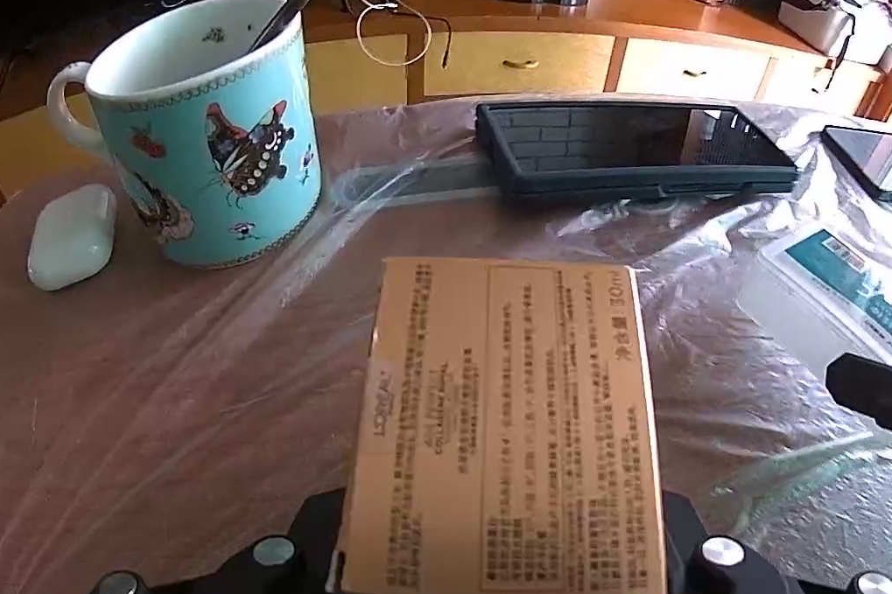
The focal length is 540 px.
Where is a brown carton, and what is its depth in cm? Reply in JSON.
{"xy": [507, 477], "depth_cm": 7.2}
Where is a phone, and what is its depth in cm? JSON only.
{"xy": [551, 149], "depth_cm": 22.5}
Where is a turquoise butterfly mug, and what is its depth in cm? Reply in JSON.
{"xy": [205, 129], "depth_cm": 14.2}
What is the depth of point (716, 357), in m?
0.18
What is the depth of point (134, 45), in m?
0.15
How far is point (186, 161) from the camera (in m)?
0.15
